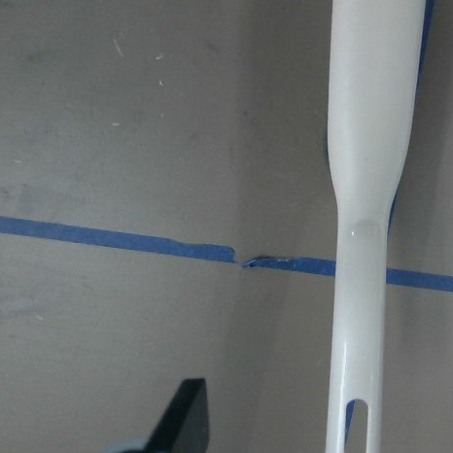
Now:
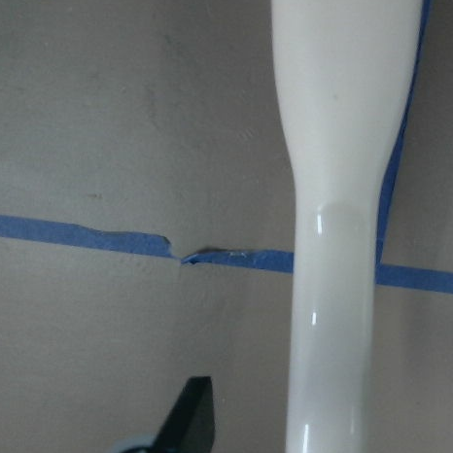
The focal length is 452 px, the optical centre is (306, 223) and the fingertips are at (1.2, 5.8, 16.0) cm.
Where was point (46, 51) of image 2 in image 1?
[161, 120]
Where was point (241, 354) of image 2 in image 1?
[280, 337]
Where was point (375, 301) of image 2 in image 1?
[386, 298]
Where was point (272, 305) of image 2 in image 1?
[305, 299]
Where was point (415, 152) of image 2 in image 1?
[407, 188]
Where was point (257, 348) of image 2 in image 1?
[292, 333]
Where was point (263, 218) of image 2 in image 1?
[302, 234]
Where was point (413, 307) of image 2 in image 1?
[406, 300]
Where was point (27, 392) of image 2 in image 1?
[115, 368]
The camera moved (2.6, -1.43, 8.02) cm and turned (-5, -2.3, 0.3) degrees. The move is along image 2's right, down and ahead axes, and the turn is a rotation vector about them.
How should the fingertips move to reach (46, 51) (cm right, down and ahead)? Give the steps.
In image 1: (161, 120)
Lens distortion: small
Without the rotation = (161, 120) rotated by (5, 2.3, -0.3) degrees = (177, 80)
Disparity in x = 177 − 46 = 131 px
Pixels from centre = 177 − 306 = -129 px
Depth = (focal length × move right − pixels from centre × move ahead) ÷ disparity = (452 × 2.6 − (-129) × 8.02) ÷ 131 = (1175.2 − (-1034.58)) ÷ 131 = 2209.78 ÷ 131 = 16.9 cm
Right of the camera = (x − centre x) × depth ÷ focal length = (46 − 306) × 16.9 ÷ 452 = -9.7 cm
Down from the camera = (y − centre y) × depth ÷ focal length = (51 − 223) × 16.9 ÷ 452 = -6.4 cm
Offset = (right, down, depth) − fingertips = (-9.7, -6.4, 16.9) − (1.2, 5.8, 16.0) = (-10.9, -12.2, 0.9) cm
Would closing now pinch that exact spot? no
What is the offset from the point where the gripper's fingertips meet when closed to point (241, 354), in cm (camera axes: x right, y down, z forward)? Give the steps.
In image 1: (280, 337)
Lens distortion: small
Without the rotation = (280, 337) rotated by (5, 2.3, -0.3) degrees = (299, 296)
Disparity in x = 299 − 241 = 58 px
Pixels from centre = 299 − 306 = -7 px
Depth = (focal length × move right − pixels from centre × move ahead) ÷ disparity = (452 × 2.6 − (-7) × 8.02) ÷ 58 = (1175.2 − (-56.14)) ÷ 58 = 1231.34 ÷ 58 = 21.2 cm
Right of the camera = (x − centre x) × depth ÷ focal length = (241 − 306) × 21.2 ÷ 452 = -3.0 cm
Down from the camera = (y − centre y) × depth ÷ focal length = (354 − 223) × 21.2 ÷ 452 = 6.1 cm
Offset = (right, down, depth) − fingertips = (-3.0, 6.1, 21.2) − (1.2, 5.8, 16.0) = (-4.2, 0.3, 5.2) cm
Would closing now pinch that exact spot? no
